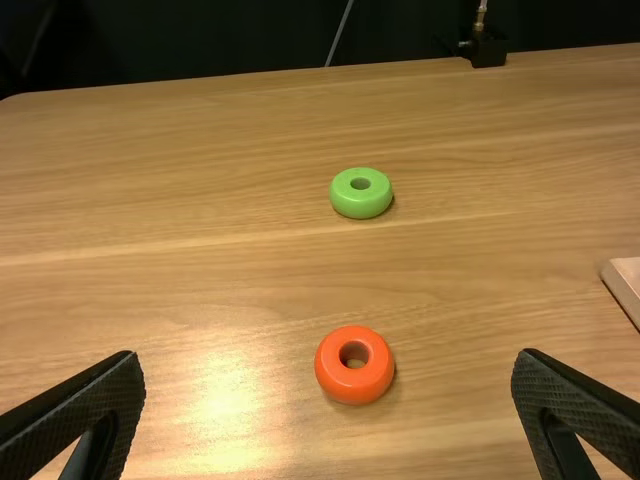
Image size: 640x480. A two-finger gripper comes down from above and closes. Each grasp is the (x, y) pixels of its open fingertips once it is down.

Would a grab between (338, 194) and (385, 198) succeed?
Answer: No

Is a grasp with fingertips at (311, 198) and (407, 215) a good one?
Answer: Yes

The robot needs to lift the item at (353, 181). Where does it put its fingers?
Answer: [[317, 198], [404, 199]]

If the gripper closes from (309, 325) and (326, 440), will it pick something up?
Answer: No

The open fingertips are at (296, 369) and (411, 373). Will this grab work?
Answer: Yes

